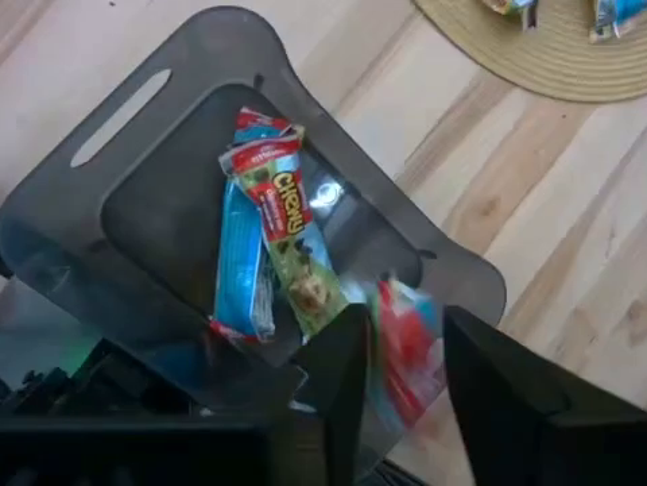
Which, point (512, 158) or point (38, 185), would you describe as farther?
point (512, 158)

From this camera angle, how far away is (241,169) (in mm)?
219

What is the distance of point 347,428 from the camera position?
0.237 ft

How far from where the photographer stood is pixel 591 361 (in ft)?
1.03

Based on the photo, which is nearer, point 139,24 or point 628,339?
point 139,24

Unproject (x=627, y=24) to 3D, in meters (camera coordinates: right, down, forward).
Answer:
(0.199, -0.143, 0.267)

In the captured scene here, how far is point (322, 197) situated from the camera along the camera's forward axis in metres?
0.26

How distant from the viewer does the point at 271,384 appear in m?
0.07

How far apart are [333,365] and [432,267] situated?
21.9cm

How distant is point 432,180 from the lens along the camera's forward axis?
0.893 feet

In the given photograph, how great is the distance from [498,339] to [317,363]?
0.04m

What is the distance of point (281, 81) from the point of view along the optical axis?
245mm

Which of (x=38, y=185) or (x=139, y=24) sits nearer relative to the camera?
(x=38, y=185)

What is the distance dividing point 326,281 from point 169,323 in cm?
8.9

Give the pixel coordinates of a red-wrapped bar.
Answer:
(405, 354)

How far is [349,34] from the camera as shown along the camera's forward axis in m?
0.25

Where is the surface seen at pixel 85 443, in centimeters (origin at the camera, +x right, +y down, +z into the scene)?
(-1.9, 1.6, 3.6)

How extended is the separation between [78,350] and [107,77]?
147 millimetres
